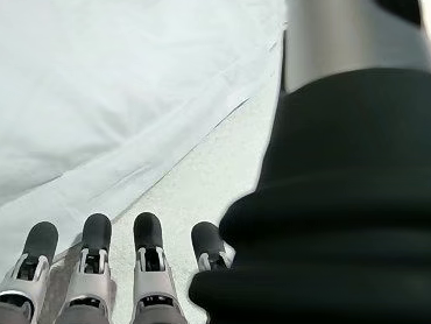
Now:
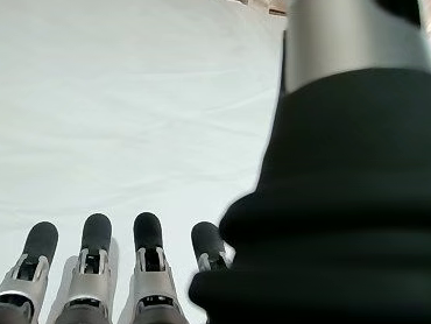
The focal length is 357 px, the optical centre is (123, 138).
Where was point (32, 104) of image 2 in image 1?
out of view
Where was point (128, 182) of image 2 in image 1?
[37, 14]
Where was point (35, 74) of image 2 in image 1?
out of view
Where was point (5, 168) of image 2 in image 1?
out of view
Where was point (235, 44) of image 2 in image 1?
out of view
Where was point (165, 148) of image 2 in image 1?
out of view
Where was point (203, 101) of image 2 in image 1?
out of view
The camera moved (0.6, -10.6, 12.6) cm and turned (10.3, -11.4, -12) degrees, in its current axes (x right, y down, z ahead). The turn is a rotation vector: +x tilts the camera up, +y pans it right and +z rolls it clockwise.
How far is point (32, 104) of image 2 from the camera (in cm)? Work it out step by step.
Same point in image 1: out of view, so can't triangulate
Depth by eye ≈ 31.8 cm
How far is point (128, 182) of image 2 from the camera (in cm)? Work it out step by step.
Same point in image 1: (37, 14)
Lens distortion: small
Corrected for the turn = (37, 14) rotated by (-10.3, 11.4, 12) degrees = (131, 77)
Disparity in y = 77 - 182 = -105 px
Pixels from centre = 77 - 138 = -61 px
Depth = (focal length × move down - pixels from centre × move ahead) / disparity = (357 × (-10.6) - (-61) × 12.6) / (-105) = (-3784.2 - (-768.6)) / (-105) = -3015.6 / (-105) = 28.7 cm
